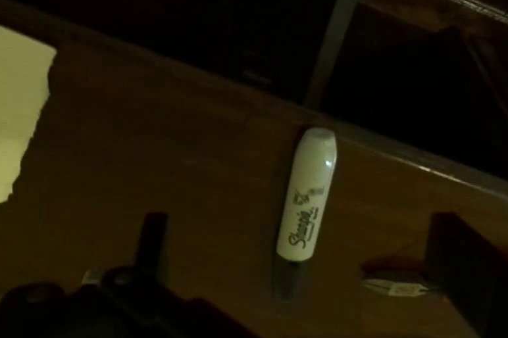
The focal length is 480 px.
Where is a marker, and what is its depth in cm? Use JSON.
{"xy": [314, 164], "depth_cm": 23.1}
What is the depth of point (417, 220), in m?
0.259
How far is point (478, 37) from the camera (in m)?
0.434
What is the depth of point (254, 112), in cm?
22.6
